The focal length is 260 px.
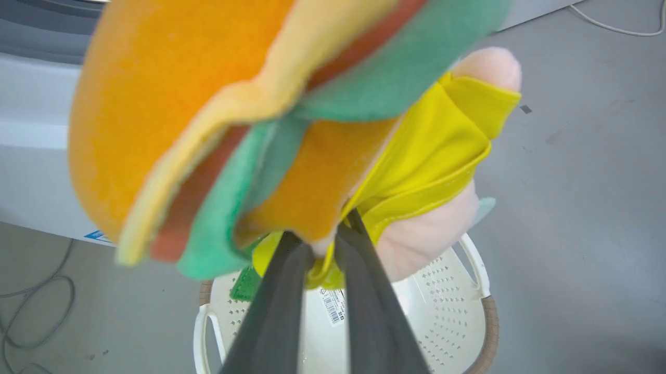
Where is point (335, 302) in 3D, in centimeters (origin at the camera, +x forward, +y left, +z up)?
(41.3, -1.0, -19.8)

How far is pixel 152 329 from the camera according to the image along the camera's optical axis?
431 mm

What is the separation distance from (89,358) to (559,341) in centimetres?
77.7

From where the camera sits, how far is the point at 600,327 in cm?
35.2

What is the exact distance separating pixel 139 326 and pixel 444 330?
50.5 centimetres

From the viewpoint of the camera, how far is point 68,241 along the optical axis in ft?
1.70

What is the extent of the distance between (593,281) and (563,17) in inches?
26.05

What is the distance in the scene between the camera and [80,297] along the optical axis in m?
0.47

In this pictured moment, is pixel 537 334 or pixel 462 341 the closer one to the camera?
pixel 462 341

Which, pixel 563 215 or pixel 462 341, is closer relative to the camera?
pixel 462 341

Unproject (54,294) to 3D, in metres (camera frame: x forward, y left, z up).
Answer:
(0.476, 0.549, -0.225)

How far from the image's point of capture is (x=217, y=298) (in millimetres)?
310

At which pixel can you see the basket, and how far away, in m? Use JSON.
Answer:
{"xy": [447, 302], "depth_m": 0.341}

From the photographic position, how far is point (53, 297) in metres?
0.47

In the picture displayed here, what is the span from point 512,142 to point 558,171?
0.10 metres

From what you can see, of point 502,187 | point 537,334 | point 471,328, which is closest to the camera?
point 471,328

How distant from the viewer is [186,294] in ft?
1.47

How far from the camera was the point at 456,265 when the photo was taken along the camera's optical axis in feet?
0.99
